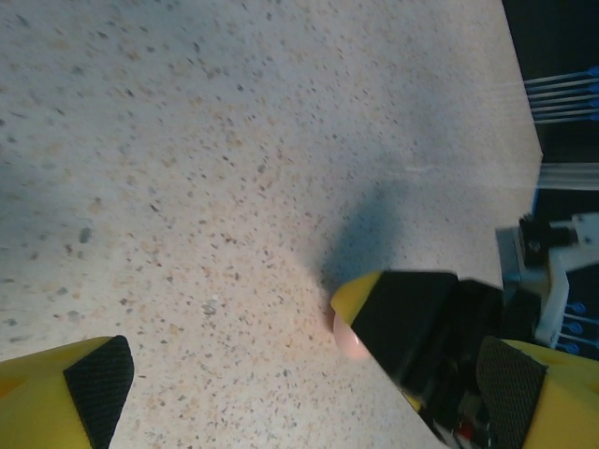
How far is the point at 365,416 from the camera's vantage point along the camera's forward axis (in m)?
0.288

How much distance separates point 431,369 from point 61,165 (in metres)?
0.166

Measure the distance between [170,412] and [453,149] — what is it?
0.337m

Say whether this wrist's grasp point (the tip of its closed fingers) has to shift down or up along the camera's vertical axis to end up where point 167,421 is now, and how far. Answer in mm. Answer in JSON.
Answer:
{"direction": "down", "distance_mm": 52}

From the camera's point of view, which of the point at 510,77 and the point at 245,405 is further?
the point at 510,77

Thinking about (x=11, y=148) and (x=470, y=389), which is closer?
(x=11, y=148)

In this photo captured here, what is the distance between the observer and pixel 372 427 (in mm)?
300

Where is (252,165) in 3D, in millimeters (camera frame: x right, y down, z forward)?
(-23, -29, 178)

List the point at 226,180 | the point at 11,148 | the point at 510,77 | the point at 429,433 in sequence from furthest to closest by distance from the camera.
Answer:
the point at 510,77
the point at 429,433
the point at 226,180
the point at 11,148

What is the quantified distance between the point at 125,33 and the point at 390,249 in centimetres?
22.8

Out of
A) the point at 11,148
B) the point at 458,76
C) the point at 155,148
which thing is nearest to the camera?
the point at 11,148

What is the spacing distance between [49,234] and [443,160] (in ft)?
1.070

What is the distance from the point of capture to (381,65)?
253 mm

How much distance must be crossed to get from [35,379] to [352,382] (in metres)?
0.234

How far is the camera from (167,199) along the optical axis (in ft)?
0.483

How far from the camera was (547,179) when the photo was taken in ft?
2.410

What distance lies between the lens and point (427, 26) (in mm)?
298

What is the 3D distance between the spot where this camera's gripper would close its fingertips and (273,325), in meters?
0.111

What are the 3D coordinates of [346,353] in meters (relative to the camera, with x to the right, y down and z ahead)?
(0.031, 0.083, 0.235)

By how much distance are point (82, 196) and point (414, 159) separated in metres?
0.252

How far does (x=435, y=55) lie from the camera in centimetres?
31.5

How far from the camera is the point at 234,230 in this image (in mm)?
174

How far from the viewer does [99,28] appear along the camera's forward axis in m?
0.123

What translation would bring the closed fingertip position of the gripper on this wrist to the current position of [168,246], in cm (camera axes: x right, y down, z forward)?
(-5.5, -2.5, 5.7)

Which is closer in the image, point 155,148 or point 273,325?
point 155,148

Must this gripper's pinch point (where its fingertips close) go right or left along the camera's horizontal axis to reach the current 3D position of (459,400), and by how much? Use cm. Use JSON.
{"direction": "right", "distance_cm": 6.9}

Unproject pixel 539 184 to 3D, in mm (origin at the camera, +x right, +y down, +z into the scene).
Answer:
(497, -81, 747)
